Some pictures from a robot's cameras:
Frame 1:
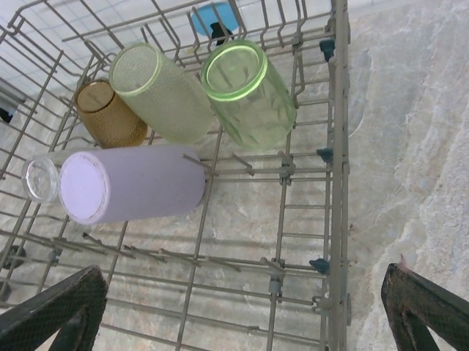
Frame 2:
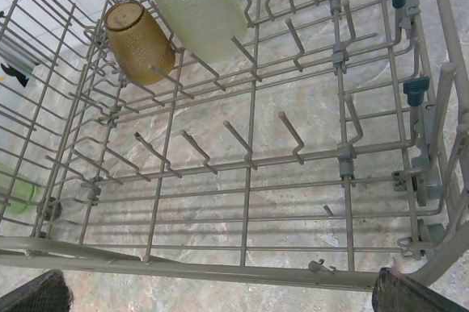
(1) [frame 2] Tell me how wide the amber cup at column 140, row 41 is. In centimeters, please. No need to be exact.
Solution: 6
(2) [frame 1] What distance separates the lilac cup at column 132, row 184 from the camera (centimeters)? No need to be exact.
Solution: 24
